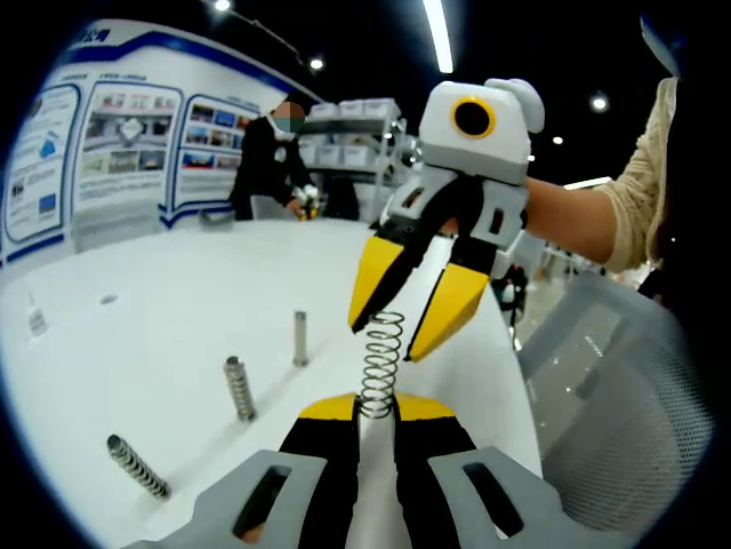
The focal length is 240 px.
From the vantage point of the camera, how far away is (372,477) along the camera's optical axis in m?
0.12

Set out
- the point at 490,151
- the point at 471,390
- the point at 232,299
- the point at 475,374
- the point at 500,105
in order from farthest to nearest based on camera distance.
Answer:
the point at 232,299 → the point at 475,374 → the point at 471,390 → the point at 490,151 → the point at 500,105

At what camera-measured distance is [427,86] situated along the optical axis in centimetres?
269.6

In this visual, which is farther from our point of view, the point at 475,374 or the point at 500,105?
the point at 475,374

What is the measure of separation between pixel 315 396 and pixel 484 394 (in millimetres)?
170

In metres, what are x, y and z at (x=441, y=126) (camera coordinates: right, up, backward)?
(0.046, 0.098, -0.127)

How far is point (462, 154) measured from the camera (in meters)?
0.13

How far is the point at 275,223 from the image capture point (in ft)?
4.00

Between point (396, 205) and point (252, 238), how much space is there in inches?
30.39

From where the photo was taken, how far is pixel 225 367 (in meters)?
0.13

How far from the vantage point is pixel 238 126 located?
185.5 centimetres

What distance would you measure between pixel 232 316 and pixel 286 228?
2.854 ft

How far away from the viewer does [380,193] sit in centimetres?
231.3

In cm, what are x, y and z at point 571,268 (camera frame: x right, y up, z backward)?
(396.7, 23.8, -351.9)

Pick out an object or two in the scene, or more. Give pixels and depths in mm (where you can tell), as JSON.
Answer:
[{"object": "spring", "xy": [382, 357]}, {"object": "bare pin", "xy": [300, 339], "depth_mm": 218}]

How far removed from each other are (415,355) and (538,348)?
281 mm

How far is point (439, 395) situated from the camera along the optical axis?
0.21m

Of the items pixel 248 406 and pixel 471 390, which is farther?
pixel 471 390
